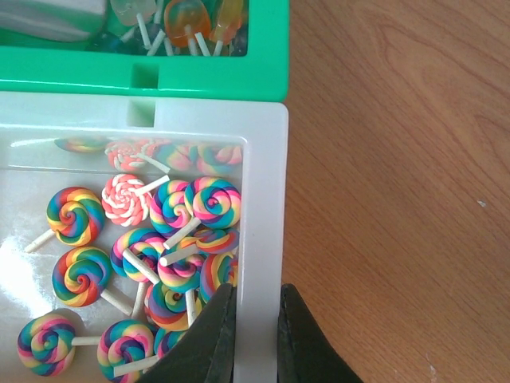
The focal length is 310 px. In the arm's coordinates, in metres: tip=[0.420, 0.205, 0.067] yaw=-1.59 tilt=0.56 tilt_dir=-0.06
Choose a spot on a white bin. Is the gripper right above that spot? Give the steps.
White bin: pixel (267, 159)
Going straight down, the gripper lands at: (258, 301)
Gap right in the picture ~ 0.001 m
Gap up in the picture ~ 0.040 m
Picture right, in the arm's axes = (cos(yaw), sin(yaw)) = (cos(-1.59), sin(-1.59)) = (-0.019, -1.000)
Picture up, in the arm's axes = (-sin(yaw), cos(yaw)) = (1.000, -0.019)
Move = gap right * picture right + gap up * picture up = 0.001 * (-0.019, -1.000) + 0.040 * (1.000, -0.019) = (0.040, -0.002) m
Target = tip + move = (0.420, 0.205) + (0.040, -0.002) = (0.460, 0.203) m
Length of the move = sqrt(0.040**2 + (-0.002)**2) = 0.040 m
Lined up (within 0.02 m)? 0.040 >= 0.02, so no
